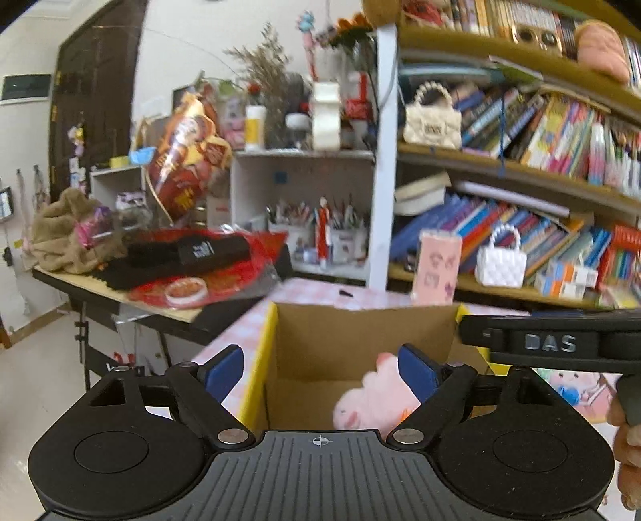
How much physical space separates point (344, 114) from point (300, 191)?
1.087 feet

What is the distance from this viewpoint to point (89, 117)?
1130mm

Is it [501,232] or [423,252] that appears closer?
[423,252]

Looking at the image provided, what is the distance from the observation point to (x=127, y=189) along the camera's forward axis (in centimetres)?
100.3

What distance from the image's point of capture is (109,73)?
1003mm

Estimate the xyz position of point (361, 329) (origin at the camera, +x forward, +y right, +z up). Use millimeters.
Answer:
(347, 45, -63)

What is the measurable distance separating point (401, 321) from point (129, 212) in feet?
2.979

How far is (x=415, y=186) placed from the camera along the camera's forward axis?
2.043ft

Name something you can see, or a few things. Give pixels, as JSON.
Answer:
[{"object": "yellow box", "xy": [268, 352]}]

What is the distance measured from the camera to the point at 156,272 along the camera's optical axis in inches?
22.70

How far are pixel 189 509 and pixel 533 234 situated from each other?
0.775 meters

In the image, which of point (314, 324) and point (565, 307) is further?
point (565, 307)

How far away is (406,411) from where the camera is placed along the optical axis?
0.839 ft

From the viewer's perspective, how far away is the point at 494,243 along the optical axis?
0.603m

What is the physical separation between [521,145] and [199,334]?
78.6cm

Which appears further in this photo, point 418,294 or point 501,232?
point 501,232

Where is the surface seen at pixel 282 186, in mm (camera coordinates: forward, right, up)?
(953, -135, 297)

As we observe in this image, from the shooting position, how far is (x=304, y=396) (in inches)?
13.76
